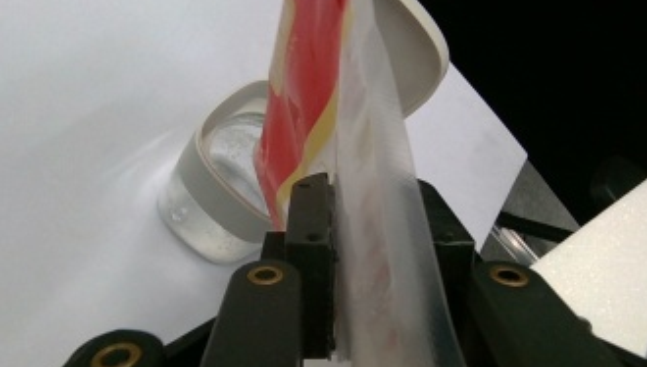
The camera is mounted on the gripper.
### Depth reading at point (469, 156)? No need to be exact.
460 millimetres

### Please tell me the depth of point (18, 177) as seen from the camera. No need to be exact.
247 millimetres

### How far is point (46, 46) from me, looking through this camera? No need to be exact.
283 millimetres

